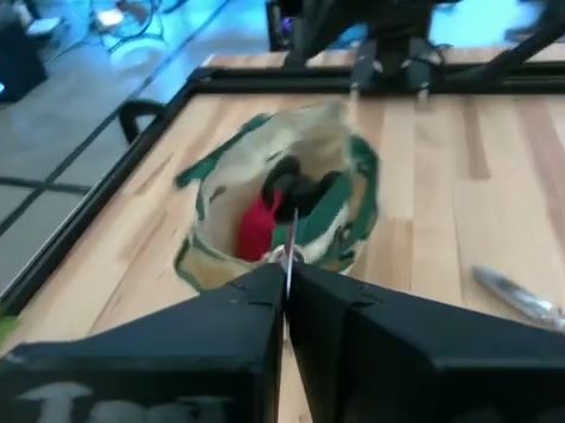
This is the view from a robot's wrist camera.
Say the depth of the spot at pixel [28, 179]. (in m) Leave out the unit.

2.101

What's the camera depth reading for the spot at pixel [364, 256]? (in m) Leave out the unit.

0.412

Of the spot at pixel [170, 73] and the spot at pixel [294, 279], which lies nearer to the camera?

spot at pixel [294, 279]

How far does the spot at pixel [226, 75] lie from the point of view of this shot? (in m) Leave out the unit.

0.752

